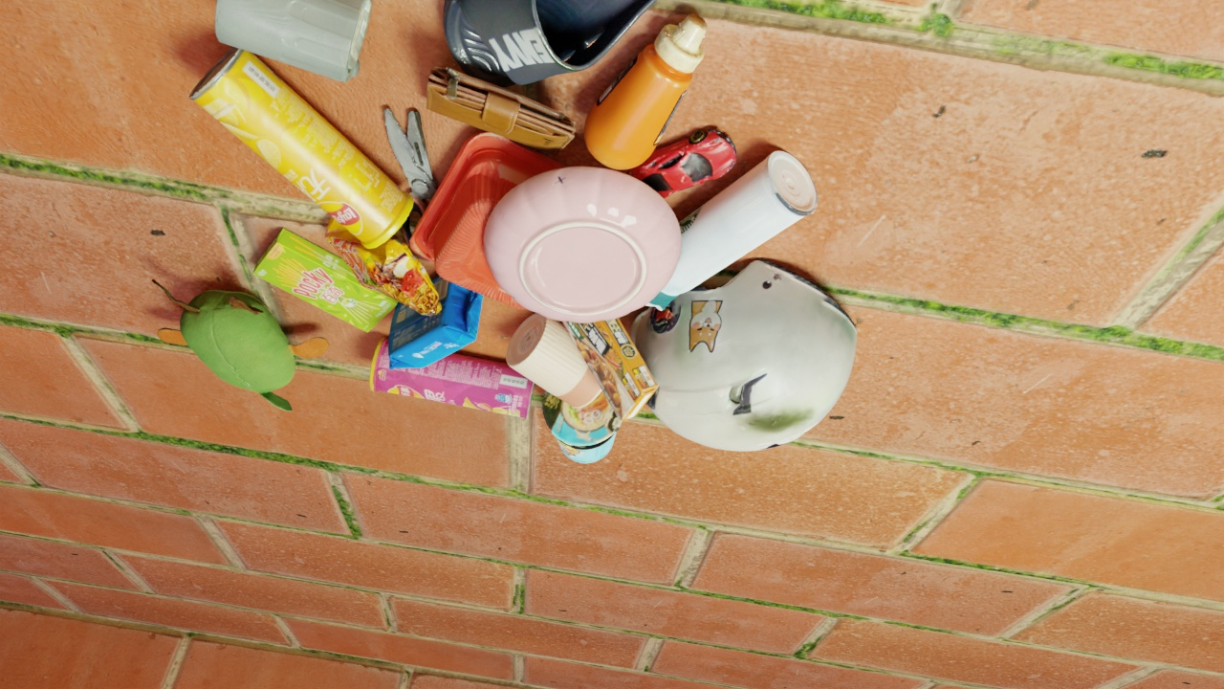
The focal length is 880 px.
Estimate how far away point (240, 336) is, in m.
1.093
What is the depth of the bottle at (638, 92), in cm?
74.8
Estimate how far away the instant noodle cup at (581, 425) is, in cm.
119.0
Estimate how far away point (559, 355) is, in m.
1.056
